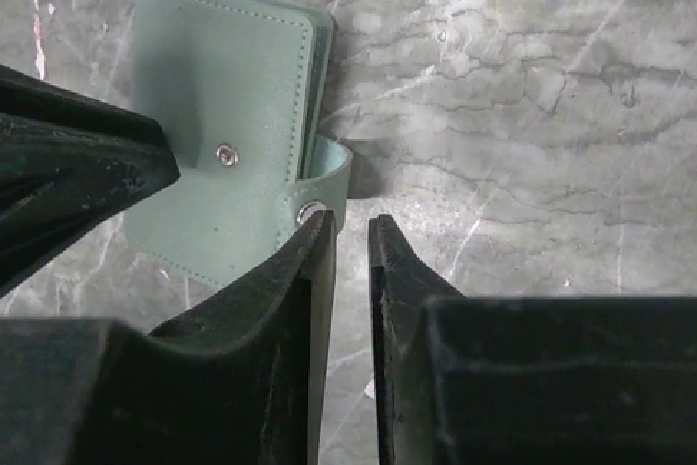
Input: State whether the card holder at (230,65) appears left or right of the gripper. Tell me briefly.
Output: Should be left.
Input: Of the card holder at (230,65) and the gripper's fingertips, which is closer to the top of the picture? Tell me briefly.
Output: The card holder at (230,65) is nearer the top of the picture than the gripper's fingertips.
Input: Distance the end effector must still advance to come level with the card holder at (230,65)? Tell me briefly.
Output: 5.5cm forward.
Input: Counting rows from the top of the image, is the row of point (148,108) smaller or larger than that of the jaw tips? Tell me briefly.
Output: The row number is smaller for point (148,108).
